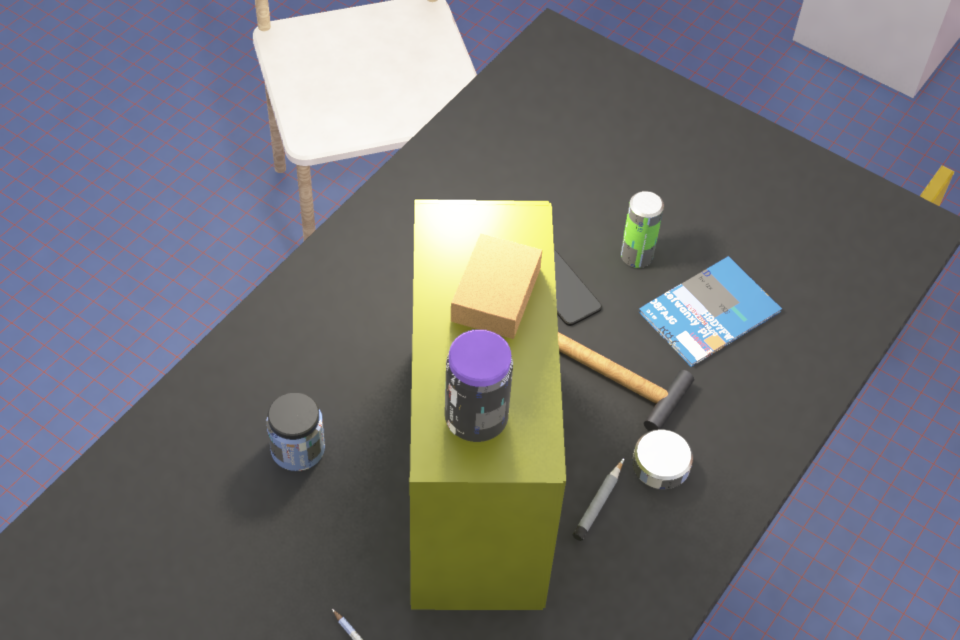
closer one (the jar located at column 295, row 431, the spot at column 548, row 499) = spot at column 548, row 499
farther one between the spot at column 767, row 248 and the spot at column 405, row 532 = spot at column 767, row 248
the spot at column 767, row 248 ↔ the marker located at column 597, row 503 distance (feet) = 1.9
the can located at column 642, row 229 observed depth (feet) = 7.5
the spot at column 656, row 207/the spot at column 422, row 463 closer to camera = spot at column 422, row 463
depth to the spot at column 783, row 80 (feet) = 12.4
sensor-to-marker located at column 597, row 503 distance (feet) = 6.8
the spot at column 584, row 461 depth (from camera) (feet) = 7.0
